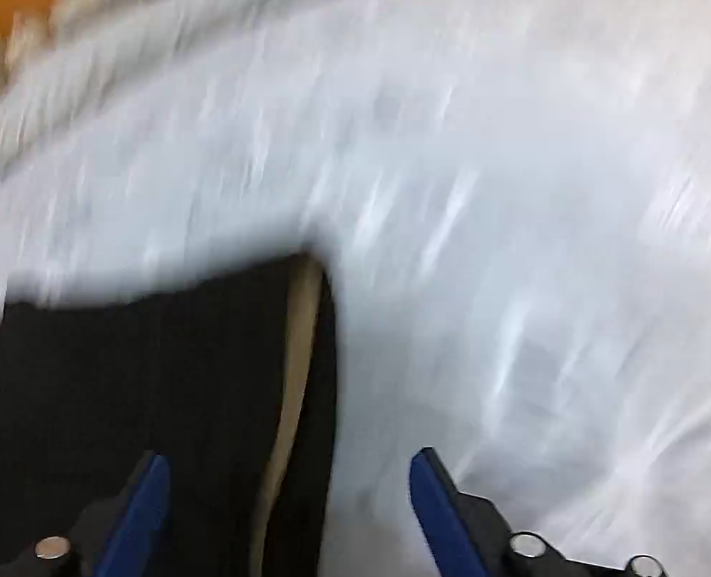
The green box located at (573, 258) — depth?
No green box in view, so I can't say.
Tell me how far into the scene pixel (396, 546) sits, measured from the camera.
The estimated depth of pixel (396, 546) from the camera is 15.6 cm.
Please report the distance between the lens and pixel (646, 449).
The distance between the lens and pixel (646, 449) is 14.4 cm.
Is a pale bedspread visible?
yep
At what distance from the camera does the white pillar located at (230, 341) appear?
I don't see a white pillar.
